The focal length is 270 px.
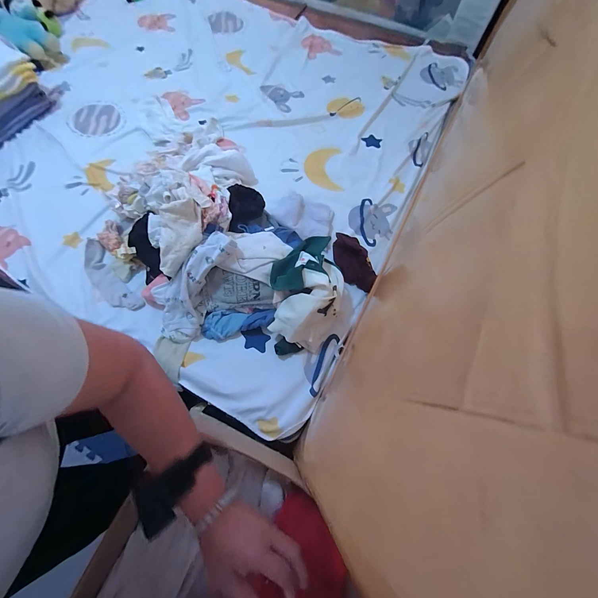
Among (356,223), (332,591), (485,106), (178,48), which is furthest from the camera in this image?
(178,48)

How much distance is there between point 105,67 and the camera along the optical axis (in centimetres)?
121.7

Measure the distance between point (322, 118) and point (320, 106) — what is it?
0.070 metres

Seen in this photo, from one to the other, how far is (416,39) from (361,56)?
0.308m

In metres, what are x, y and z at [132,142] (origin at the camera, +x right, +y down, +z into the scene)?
(-0.648, -0.607, 1.045)

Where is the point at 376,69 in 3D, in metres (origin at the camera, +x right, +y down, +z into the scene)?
(0.341, -1.013, 1.191)

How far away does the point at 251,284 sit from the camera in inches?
27.27

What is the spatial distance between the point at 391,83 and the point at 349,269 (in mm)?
950

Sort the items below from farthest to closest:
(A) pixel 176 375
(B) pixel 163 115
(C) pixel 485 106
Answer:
(B) pixel 163 115, (C) pixel 485 106, (A) pixel 176 375

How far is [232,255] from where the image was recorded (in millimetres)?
692

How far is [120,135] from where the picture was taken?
1057 millimetres

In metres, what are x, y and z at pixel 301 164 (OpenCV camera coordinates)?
(0.009, -0.493, 0.992)

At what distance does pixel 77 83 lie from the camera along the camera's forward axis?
1161 millimetres

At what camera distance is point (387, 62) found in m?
1.209

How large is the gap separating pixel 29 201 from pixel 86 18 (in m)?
1.248

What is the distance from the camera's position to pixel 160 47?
51.35 inches

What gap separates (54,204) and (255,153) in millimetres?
712

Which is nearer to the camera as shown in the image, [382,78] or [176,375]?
[176,375]

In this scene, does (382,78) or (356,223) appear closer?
(356,223)

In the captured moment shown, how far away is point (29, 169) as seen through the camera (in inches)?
36.93

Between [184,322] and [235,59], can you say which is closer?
[184,322]

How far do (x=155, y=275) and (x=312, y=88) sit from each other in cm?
107.9

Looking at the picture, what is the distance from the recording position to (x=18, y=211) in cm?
90.0
